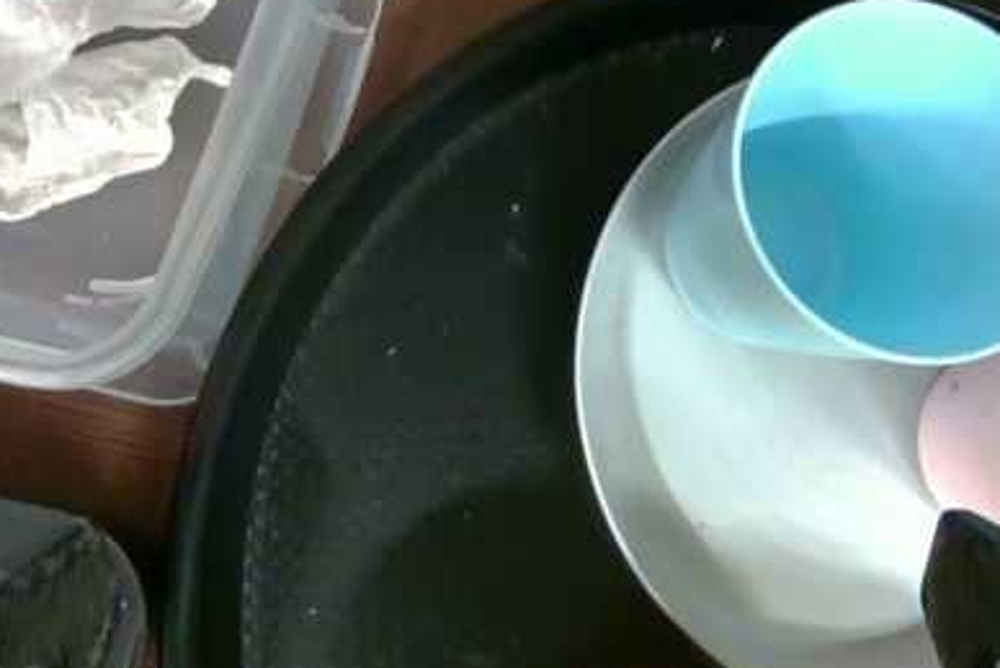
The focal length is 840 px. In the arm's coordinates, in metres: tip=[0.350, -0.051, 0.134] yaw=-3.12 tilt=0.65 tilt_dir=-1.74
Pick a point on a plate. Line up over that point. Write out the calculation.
Plate: pixel (769, 509)
Spot straight below the gripper: (449, 478)
Error right in the picture ≈ 0.093 m
Error up in the picture ≈ -0.009 m
Picture right, in the arm's axes = (cos(yaw), sin(yaw)) = (cos(-3.12), sin(-3.12)) = (-1.000, -0.022)
Picture up, in the arm's axes = (-sin(yaw), cos(yaw)) = (0.022, -1.000)
Move = error right × picture right + error up × picture up = 0.093 × (-1.000, -0.022) + (-0.009) × (0.022, -1.000) = (-0.093, 0.007) m
Goal = tip + move = (0.350, -0.051) + (-0.093, 0.007) = (0.257, -0.044) m
Distance to move = √((-0.093)² + 0.007²) = 0.093 m
Lined up before moving (within 0.02 m)? 0.093 ≥ 0.02, so no
